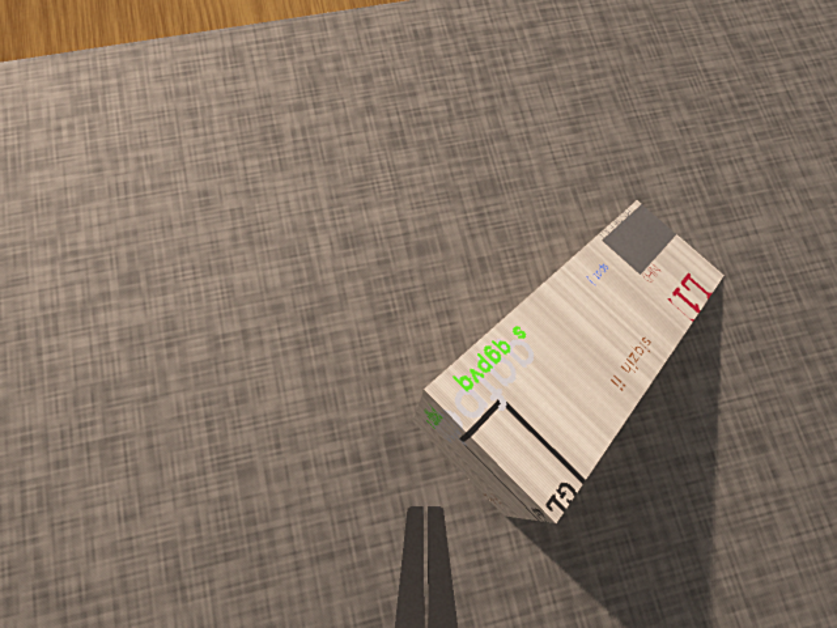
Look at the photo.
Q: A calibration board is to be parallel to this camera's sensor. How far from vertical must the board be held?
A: 73 degrees
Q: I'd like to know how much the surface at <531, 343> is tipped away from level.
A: 28 degrees
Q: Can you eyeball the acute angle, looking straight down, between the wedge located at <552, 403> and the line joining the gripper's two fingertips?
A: 44 degrees
